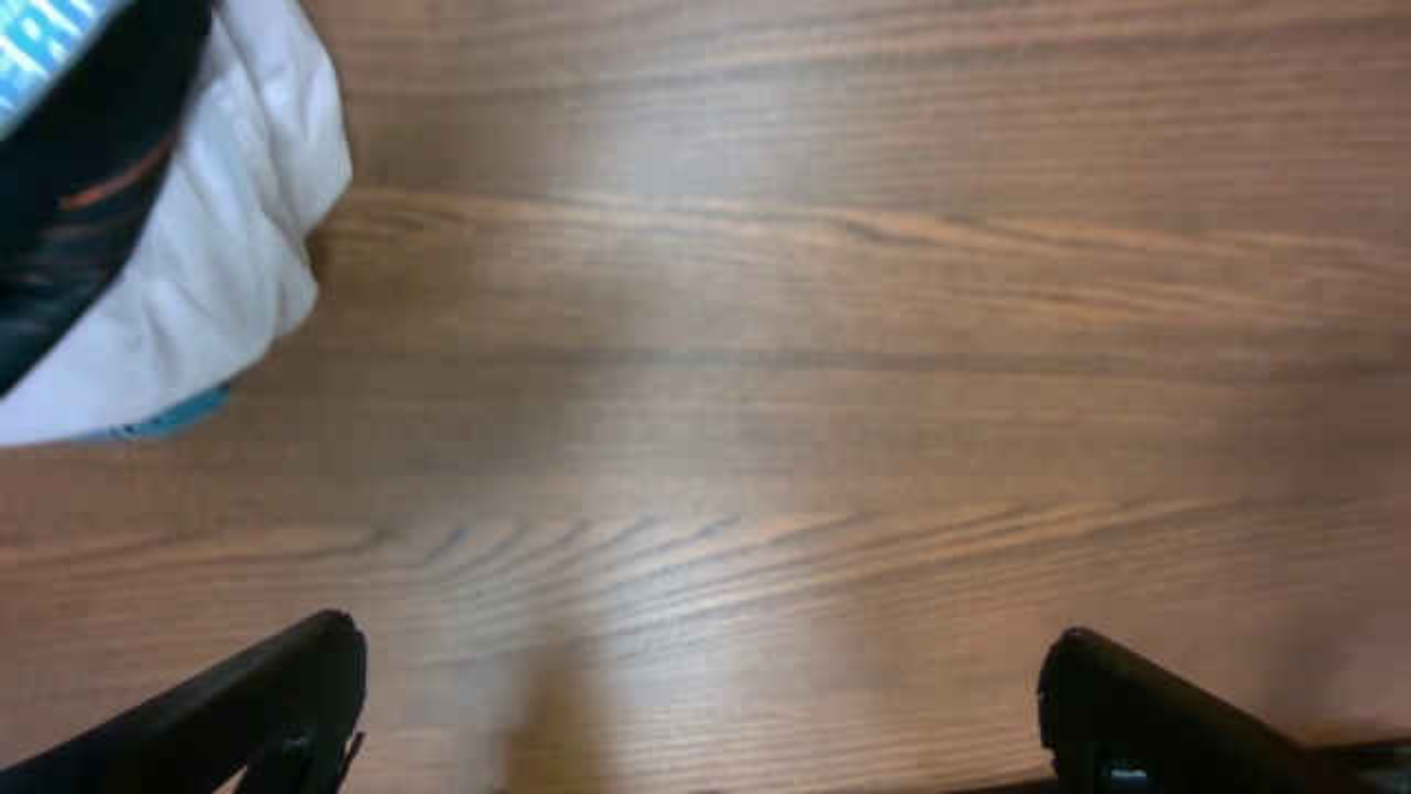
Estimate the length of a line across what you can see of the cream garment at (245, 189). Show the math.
Real size ≈ 16.7 cm
Edge pixels: (117, 425), (322, 49)
Size in the image = √((322 − 117)² + (425 − 49)²) = 428 px
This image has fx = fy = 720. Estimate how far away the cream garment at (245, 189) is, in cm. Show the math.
Depth = focal length × real size ÷ size in the image = 720 × 16.7 ÷ 428 = 28.1 cm
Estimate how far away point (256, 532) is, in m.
0.34
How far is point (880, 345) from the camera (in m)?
0.38
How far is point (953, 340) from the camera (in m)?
0.39
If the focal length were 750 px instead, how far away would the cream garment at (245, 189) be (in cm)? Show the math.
Depth = focal length × real size ÷ size in the image = 750 × 16.7 ÷ 428 = 29.3 cm
